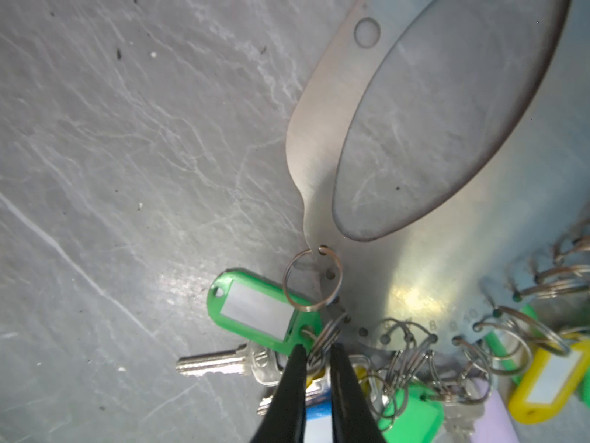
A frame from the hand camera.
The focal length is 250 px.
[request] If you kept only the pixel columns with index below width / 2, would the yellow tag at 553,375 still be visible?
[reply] no
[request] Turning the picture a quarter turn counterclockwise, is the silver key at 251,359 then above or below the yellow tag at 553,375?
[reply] below
